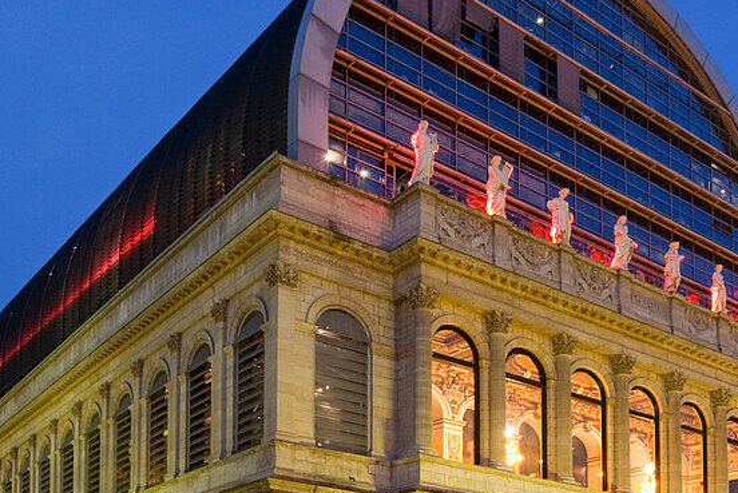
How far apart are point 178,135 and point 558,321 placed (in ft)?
61.1

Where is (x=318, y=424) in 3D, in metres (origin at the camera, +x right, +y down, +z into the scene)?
(-1.58, 5.61, 39.65)

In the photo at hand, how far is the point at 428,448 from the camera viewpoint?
3995cm

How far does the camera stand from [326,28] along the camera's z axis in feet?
145

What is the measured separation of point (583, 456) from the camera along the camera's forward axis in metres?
56.7

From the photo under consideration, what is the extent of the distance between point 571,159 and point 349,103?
12601 mm

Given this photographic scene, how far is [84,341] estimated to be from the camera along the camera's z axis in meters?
58.1

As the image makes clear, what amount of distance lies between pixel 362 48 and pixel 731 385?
877 inches

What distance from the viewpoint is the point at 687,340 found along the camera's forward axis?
51.4 meters

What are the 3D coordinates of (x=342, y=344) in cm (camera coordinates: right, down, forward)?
(-84, 318, 4098)

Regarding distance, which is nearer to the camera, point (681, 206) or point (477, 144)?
point (477, 144)

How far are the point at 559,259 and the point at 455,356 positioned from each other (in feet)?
19.3

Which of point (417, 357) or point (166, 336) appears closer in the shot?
point (417, 357)

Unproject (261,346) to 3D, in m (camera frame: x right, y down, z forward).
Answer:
(-3.45, 3.23, 40.68)

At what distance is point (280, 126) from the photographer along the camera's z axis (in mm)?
43319

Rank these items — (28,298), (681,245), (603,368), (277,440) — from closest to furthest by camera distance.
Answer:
(277,440)
(603,368)
(681,245)
(28,298)

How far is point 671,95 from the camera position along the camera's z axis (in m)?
60.9

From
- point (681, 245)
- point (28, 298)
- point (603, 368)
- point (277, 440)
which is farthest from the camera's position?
point (28, 298)

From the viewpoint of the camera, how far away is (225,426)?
41.9 m

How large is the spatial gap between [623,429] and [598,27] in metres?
19.9

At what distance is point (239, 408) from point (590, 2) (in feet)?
90.5

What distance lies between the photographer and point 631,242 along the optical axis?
169 feet

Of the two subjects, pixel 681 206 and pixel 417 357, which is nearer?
pixel 417 357
